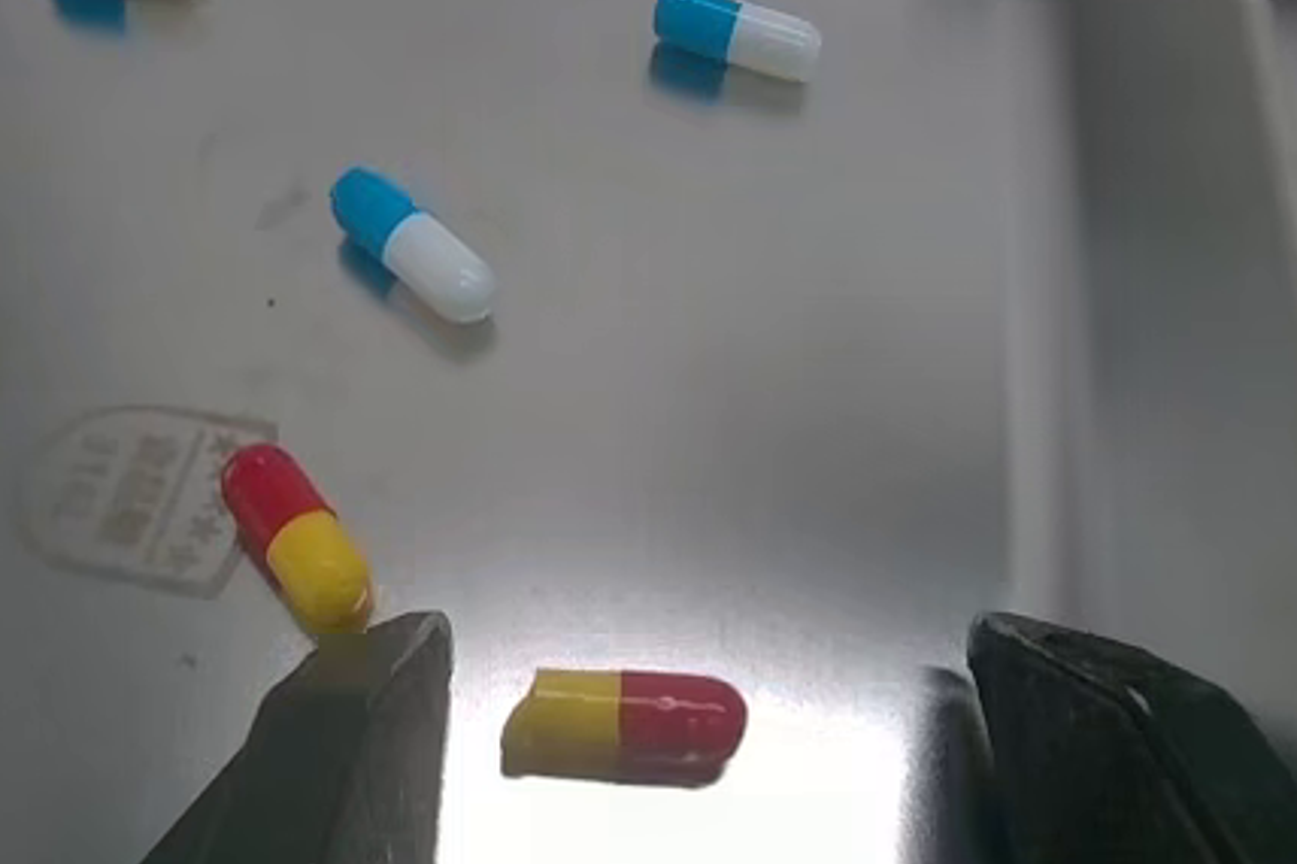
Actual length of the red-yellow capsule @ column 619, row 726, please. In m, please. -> 0.020 m
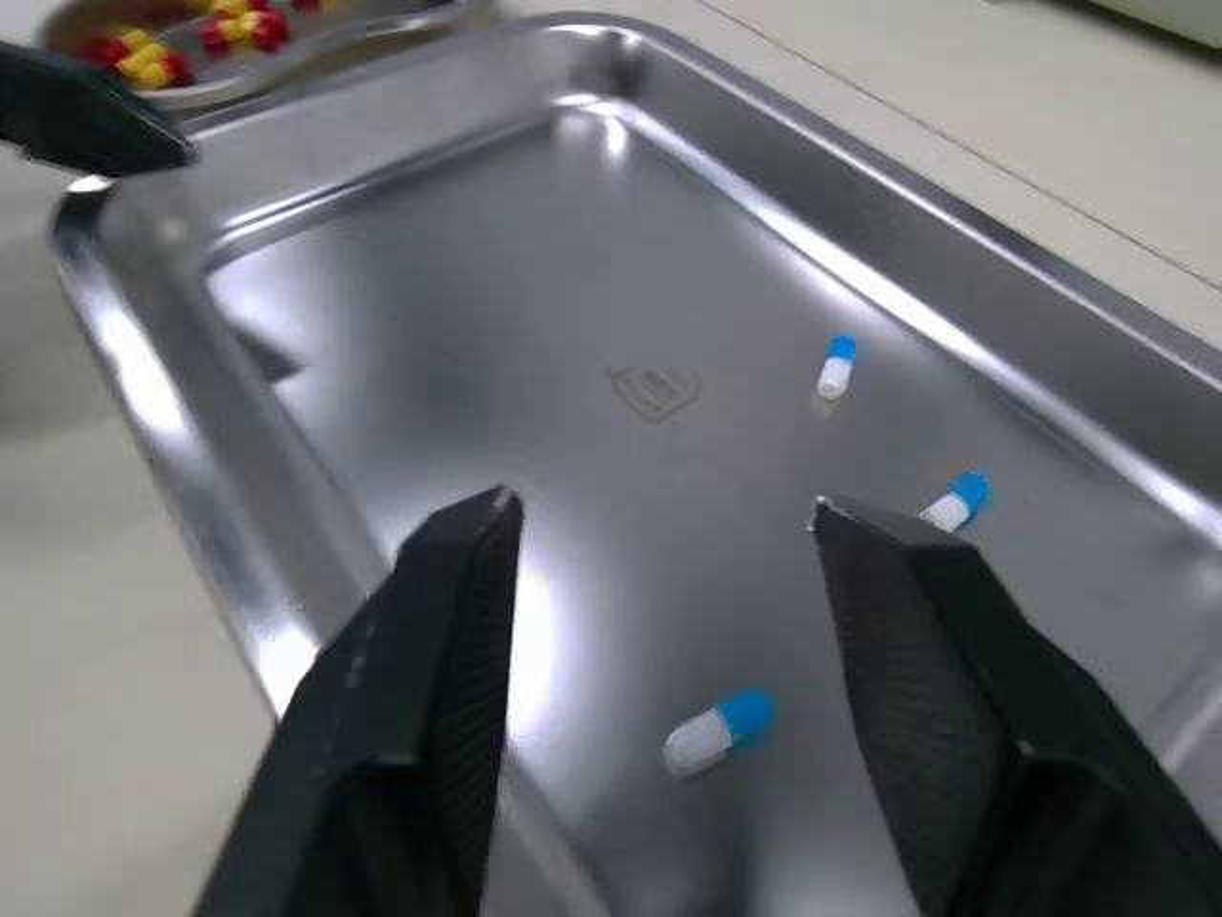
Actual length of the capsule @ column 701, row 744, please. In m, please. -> 0.023 m
